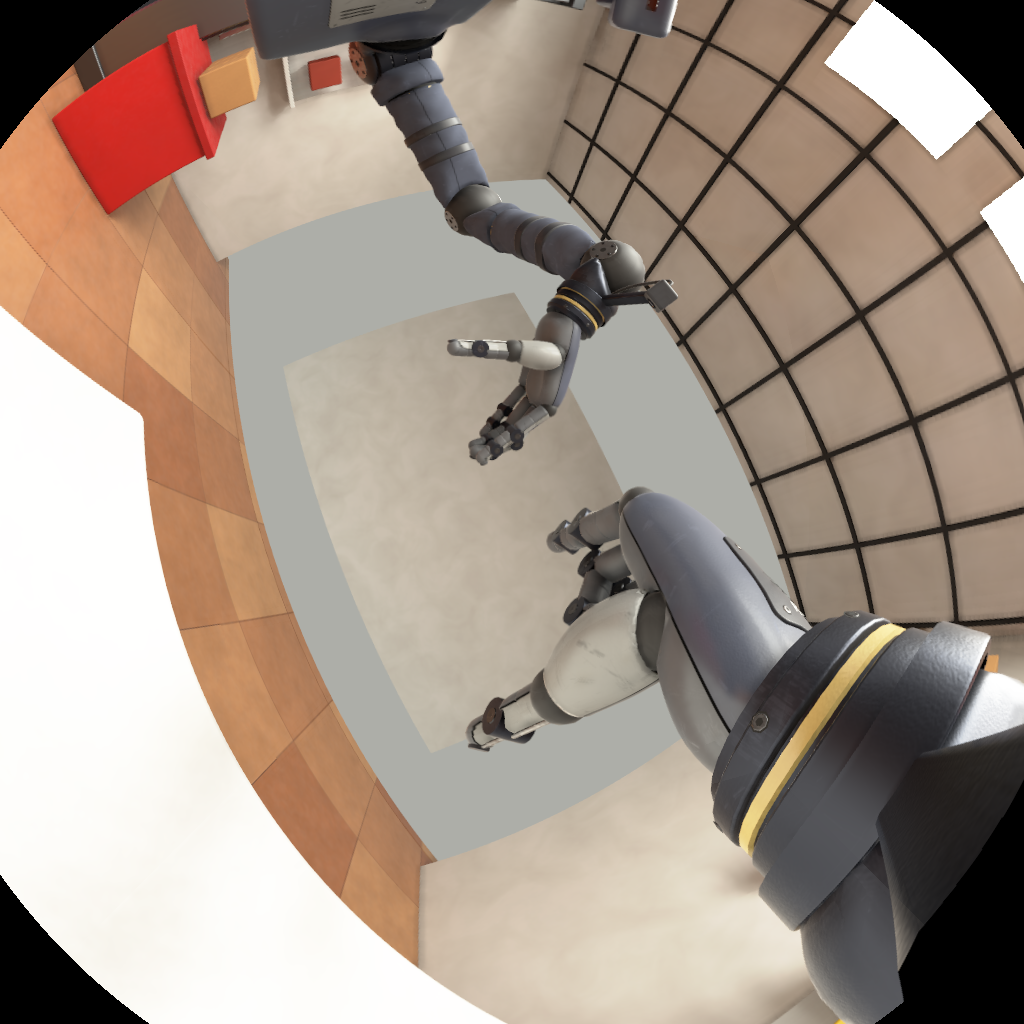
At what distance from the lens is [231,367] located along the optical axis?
2.173 metres

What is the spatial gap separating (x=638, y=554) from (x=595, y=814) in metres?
2.350

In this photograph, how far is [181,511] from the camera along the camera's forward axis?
117.6cm

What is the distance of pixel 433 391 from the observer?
167.43 inches

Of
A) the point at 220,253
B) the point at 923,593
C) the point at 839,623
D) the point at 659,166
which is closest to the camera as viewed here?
the point at 839,623

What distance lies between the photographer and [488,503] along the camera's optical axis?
4.122 meters

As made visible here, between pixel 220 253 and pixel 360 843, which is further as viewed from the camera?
pixel 220 253

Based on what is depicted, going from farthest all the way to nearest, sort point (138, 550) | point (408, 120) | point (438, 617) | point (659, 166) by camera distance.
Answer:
point (438, 617), point (659, 166), point (408, 120), point (138, 550)

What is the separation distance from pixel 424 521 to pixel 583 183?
373.0 cm

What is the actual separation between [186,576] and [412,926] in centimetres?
195.3

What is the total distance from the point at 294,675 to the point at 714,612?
7.083 feet

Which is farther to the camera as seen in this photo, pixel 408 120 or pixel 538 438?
pixel 538 438

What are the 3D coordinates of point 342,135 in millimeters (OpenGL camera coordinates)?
(-1253, 2782, -1586)

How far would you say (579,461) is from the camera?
440.8cm

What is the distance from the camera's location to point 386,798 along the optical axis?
183.2 cm

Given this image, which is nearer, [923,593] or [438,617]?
[923,593]

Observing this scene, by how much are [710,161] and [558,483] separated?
3.527 m

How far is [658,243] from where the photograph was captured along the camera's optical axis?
2168 mm

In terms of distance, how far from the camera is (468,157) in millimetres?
387

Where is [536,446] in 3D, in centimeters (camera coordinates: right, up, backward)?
(28.5, 76.1, -434.6)

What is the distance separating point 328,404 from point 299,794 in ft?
13.190

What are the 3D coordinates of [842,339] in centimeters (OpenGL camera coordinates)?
(176.5, 92.1, -131.9)

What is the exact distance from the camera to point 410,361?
14.027 ft
